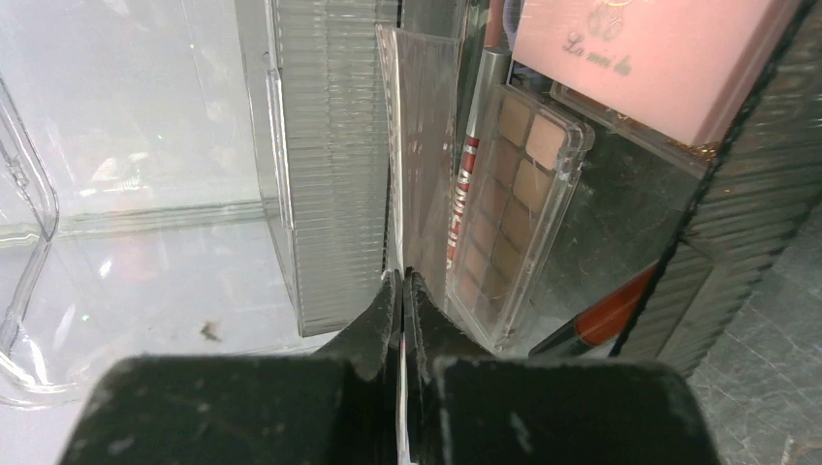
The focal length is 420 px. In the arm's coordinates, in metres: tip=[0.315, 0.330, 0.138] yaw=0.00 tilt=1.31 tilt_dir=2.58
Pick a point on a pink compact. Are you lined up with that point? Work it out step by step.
Pink compact: pixel (663, 57)
Where the gripper would land, going straight down: (673, 242)
Gap right in the picture ≈ 0.043 m, ignoring height (the point only appears left of the landing spot because of the viewpoint)
Gap up in the picture ≈ 0.073 m
Picture right, in the arm's axes = (cos(yaw), sin(yaw)) = (cos(0.00), sin(0.00)) = (1.000, 0.000)
Picture up, in the arm's axes = (-sin(yaw), cos(yaw)) = (0.000, 1.000)
Move = gap right * picture right + gap up * picture up = 0.043 * (1.000, 0.000) + 0.073 * (0.000, 1.000) = (0.043, 0.073) m
Target = tip + move = (0.315, 0.330) + (0.043, 0.073) = (0.358, 0.403) m
Distance to move = sqrt(0.043^2 + 0.073^2) = 0.085 m
Lined up (within 0.02 m)? 0.085 >= 0.02, so no
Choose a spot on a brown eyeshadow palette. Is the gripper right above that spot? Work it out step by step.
Brown eyeshadow palette: pixel (538, 140)
Where the gripper would land, going straight down: (673, 242)
Gap right in the picture ≈ -0.017 m
Gap up in the picture ≈ 0.045 m
Picture right, in the arm's axes = (cos(yaw), sin(yaw)) = (cos(0.00), sin(0.00)) = (1.000, 0.000)
Picture up, in the arm's axes = (-sin(yaw), cos(yaw)) = (0.000, 1.000)
Move = gap right * picture right + gap up * picture up = -0.017 * (1.000, 0.000) + 0.045 * (0.000, 1.000) = (-0.017, 0.045) m
Target = tip + move = (0.315, 0.330) + (-0.017, 0.045) = (0.298, 0.375) m
Distance to move = sqrt((-0.017)^2 + 0.045^2) = 0.048 m
Lined up (within 0.02 m)? 0.048 >= 0.02, so no
